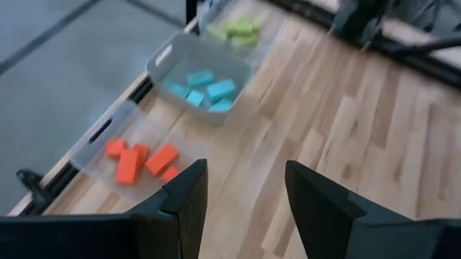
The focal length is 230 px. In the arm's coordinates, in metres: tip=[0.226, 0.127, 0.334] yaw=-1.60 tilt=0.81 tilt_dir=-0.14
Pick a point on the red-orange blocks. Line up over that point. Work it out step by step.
Red-orange blocks: at (140, 162)
Where the gripper would land: (217, 225)
Offset right in the picture ≈ -0.148 m
Offset up in the picture ≈ 0.109 m
Picture right, in the arm's axes = (cos(yaw), sin(yaw)) = (cos(-1.60), sin(-1.60)) = (-0.029, -1.000)
Picture up, in the arm's axes = (-sin(yaw), cos(yaw)) = (1.000, -0.029)
Move = offset right × picture right + offset up × picture up = -0.148 × (-0.029, -1.000) + 0.109 × (1.000, -0.029) = (0.113, 0.145) m
Goal = tip + move = (0.226, 0.127) + (0.113, 0.145) = (0.339, 0.272) m
Length of the move = √(0.113² + 0.145²) = 0.184 m
Lined up to begin with (within 0.02 m)? 0.184 ≥ 0.02, so no
